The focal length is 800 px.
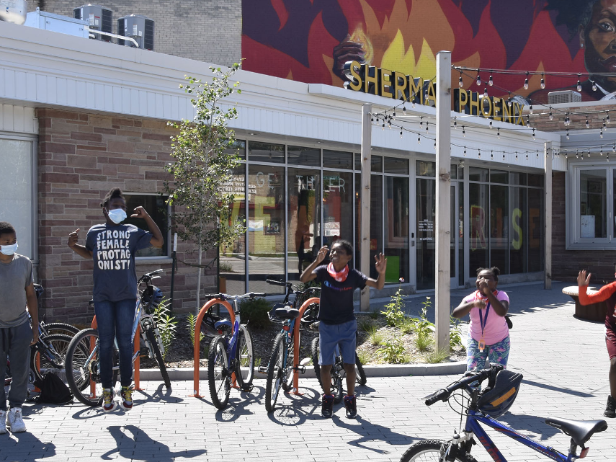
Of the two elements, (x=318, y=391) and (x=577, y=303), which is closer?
(x=318, y=391)

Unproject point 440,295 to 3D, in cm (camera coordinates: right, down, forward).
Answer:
(176, 86, 1047)

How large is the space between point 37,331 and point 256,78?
7.59 meters

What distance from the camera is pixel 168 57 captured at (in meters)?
12.7

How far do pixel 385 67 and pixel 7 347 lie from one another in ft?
83.1

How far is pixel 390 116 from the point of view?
1575 centimetres

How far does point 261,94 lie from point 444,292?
5577mm

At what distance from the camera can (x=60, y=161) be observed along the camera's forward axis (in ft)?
38.6

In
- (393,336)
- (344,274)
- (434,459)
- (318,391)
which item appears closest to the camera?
(434,459)

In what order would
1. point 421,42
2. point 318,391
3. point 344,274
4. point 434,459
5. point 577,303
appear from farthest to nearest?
point 421,42 → point 577,303 → point 318,391 → point 344,274 → point 434,459

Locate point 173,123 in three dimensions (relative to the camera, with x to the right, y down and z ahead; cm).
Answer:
(-205, -165, 1245)

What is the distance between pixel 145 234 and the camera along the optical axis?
7680 mm

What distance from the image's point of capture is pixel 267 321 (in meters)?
12.3

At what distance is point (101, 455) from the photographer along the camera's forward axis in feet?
21.1

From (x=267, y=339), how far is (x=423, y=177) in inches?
351

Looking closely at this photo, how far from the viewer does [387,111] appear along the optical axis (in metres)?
16.3

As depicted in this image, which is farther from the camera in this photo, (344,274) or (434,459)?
(344,274)

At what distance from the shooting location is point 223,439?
6878 mm

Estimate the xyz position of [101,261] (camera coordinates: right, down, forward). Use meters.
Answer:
(-1.92, 0.29, 7.58)

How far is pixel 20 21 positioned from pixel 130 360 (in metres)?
7.60

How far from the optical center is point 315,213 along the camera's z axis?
1640cm

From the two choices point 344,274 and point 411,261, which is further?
point 411,261

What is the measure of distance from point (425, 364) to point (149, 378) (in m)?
3.37
